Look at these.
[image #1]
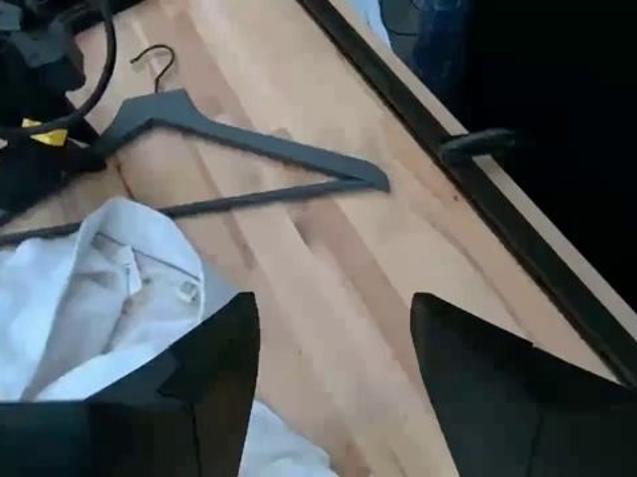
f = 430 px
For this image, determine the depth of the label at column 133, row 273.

361 mm

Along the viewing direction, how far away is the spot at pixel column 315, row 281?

357 mm

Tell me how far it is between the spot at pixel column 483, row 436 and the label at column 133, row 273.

342 mm

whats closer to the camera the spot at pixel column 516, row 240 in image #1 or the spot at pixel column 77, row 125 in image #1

the spot at pixel column 516, row 240 in image #1

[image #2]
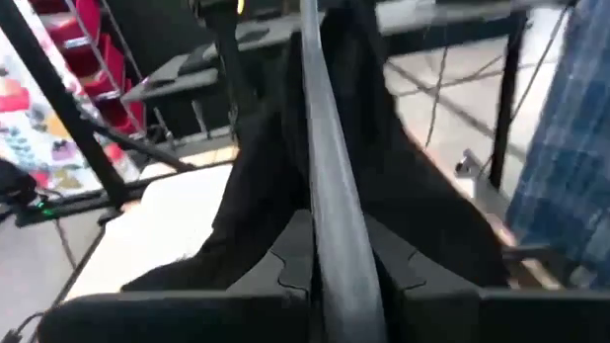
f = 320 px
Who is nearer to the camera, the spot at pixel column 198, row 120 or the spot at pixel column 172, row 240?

the spot at pixel column 172, row 240

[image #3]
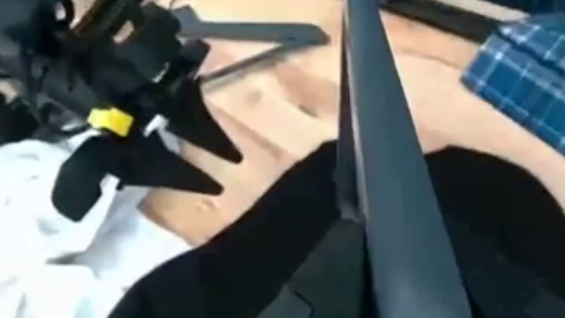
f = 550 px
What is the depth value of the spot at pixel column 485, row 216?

406 mm

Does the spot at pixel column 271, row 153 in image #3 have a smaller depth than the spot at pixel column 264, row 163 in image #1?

no

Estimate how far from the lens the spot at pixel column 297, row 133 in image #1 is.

421 mm

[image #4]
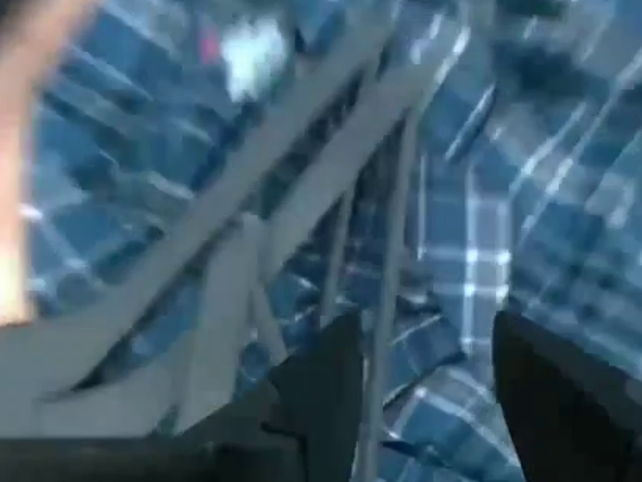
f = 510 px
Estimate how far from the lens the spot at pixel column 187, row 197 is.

246 mm

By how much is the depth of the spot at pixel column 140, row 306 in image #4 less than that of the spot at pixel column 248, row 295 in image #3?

239 mm

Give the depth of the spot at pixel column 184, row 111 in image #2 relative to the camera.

2903 mm

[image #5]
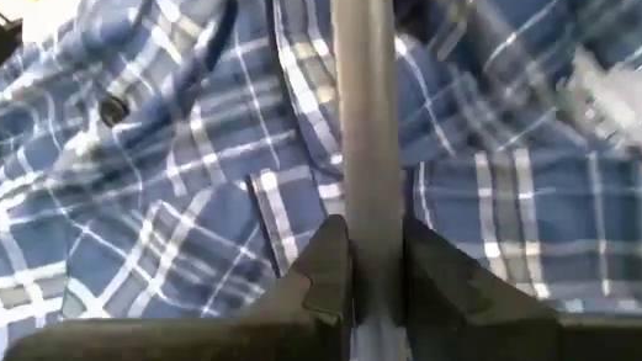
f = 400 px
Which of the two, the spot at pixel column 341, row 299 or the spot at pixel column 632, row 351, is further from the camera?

the spot at pixel column 341, row 299

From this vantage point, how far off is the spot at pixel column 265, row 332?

35 mm

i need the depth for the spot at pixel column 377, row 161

83 mm

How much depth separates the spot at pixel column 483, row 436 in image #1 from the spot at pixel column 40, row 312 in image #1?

241 mm

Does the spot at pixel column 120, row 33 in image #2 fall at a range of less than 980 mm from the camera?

no

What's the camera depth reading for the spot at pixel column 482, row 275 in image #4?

265 mm

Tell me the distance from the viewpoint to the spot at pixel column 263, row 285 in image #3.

470 mm

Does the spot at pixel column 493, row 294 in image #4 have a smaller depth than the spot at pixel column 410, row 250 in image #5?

no

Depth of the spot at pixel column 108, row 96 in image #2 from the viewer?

2187 mm

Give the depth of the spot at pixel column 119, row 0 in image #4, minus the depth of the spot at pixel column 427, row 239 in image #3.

168 mm

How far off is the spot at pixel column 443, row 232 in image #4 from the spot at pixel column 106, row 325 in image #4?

165 mm

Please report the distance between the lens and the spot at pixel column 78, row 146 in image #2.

700 mm

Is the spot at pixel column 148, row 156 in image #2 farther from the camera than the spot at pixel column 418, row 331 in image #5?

yes

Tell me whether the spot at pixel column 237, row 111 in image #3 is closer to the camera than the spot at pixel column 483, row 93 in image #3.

no

